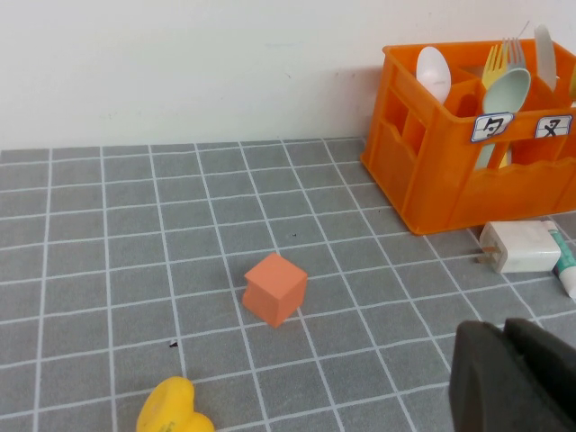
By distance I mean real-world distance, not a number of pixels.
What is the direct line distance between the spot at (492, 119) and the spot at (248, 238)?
24.4 cm
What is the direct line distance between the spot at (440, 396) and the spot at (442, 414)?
1.5 cm
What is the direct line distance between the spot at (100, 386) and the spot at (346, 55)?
43.4 cm
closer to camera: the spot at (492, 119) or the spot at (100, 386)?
the spot at (100, 386)
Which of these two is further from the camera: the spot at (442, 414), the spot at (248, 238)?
the spot at (248, 238)
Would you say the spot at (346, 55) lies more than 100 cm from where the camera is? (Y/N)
N
